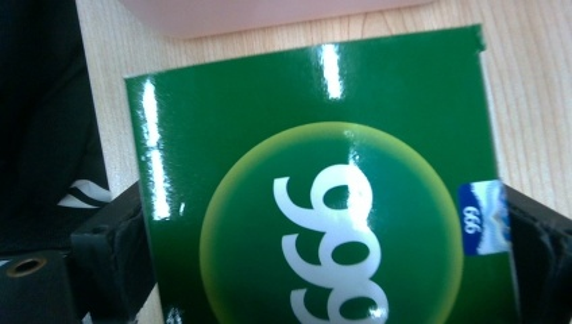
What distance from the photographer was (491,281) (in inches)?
2.18

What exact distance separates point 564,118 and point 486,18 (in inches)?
2.50

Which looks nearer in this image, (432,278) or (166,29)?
(432,278)

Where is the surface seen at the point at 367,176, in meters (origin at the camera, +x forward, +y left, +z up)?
(0.058, -0.016, -0.003)

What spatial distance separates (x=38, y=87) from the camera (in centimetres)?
18.4

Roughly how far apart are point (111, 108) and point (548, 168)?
0.713ft

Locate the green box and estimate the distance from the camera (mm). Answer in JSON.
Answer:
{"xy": [406, 88], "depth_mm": 58}

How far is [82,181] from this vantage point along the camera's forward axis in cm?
25.7

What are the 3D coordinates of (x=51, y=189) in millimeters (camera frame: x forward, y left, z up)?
(246, 197, -24)

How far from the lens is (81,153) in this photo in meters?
0.234

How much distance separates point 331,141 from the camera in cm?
5.8

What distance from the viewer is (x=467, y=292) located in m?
0.058

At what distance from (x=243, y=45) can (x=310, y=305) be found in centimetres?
12.3

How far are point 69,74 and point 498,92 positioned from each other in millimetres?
260

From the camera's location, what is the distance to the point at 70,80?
0.662 ft

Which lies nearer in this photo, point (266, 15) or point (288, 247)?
point (288, 247)

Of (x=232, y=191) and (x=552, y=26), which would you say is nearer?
(x=232, y=191)

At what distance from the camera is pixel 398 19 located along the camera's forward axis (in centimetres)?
14.4
